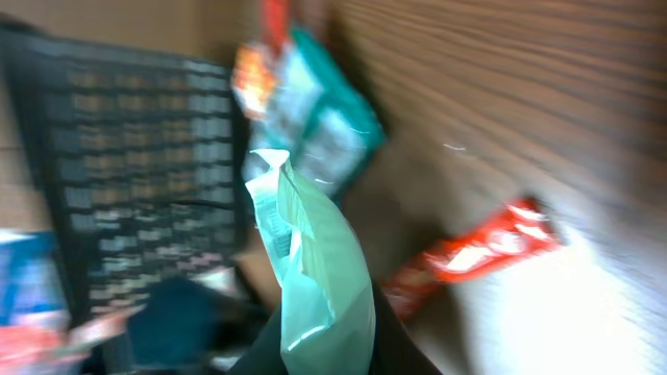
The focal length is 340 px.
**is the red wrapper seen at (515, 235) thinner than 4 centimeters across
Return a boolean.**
True

